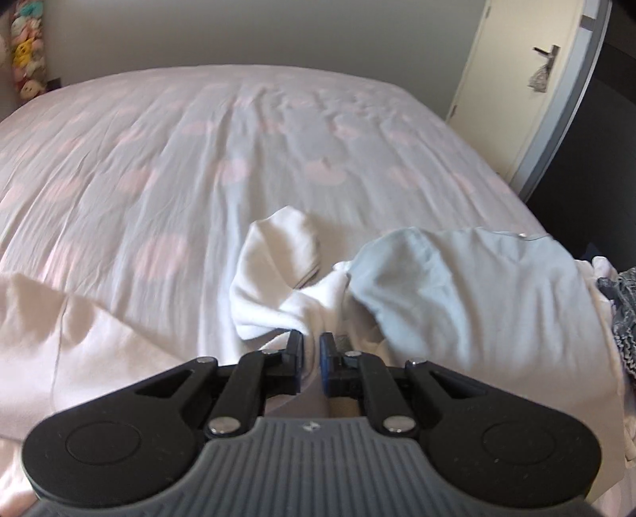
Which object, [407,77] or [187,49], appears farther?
[407,77]

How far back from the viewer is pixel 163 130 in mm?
493

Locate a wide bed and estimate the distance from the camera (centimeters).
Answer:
[198,131], 49.9 centimeters

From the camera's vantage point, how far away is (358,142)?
0.559m

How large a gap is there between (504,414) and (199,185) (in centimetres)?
42.5

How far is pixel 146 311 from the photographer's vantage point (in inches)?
10.10

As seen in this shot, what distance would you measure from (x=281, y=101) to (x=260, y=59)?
1238 millimetres

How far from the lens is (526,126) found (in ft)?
4.157

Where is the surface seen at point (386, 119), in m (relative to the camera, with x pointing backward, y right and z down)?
(-0.696, 0.191, -0.388)

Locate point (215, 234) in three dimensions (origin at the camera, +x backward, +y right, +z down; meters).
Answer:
(-0.337, -0.114, -0.039)

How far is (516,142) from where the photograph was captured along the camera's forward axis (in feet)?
4.513

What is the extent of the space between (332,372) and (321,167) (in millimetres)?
423

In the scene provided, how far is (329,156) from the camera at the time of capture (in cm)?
49.7

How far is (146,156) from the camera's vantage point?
1.406 ft

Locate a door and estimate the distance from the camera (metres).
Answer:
(512, 80), 1.262 metres

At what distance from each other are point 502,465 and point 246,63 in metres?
2.006

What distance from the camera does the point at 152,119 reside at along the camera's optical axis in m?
0.524

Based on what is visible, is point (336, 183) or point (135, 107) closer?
point (336, 183)

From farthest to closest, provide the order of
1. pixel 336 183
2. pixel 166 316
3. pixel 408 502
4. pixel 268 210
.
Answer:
pixel 336 183, pixel 268 210, pixel 166 316, pixel 408 502
